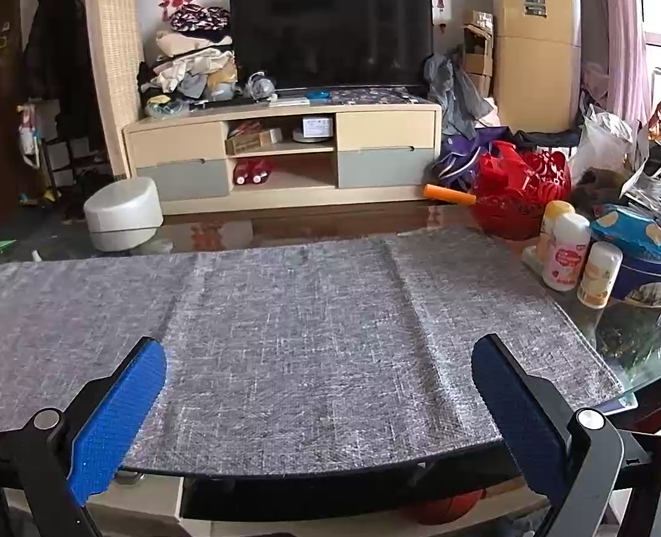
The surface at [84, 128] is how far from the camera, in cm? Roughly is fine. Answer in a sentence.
Relative to the camera, the surface at [84, 128] sits at a depth of 172cm.
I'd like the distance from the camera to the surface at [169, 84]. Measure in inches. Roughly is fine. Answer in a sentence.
The camera is separated from the surface at [169, 84] by 63in.
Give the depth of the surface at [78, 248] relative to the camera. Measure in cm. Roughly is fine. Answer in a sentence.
Looking through the camera, the surface at [78, 248] is about 67cm away.
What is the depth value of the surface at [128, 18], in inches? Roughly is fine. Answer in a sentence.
From where the picture was taken, the surface at [128, 18] is about 56in away.
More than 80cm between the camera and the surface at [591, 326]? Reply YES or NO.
NO
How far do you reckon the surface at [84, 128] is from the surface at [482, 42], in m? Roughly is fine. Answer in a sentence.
From the surface at [84, 128] to the surface at [482, 42] it is 2.23m.
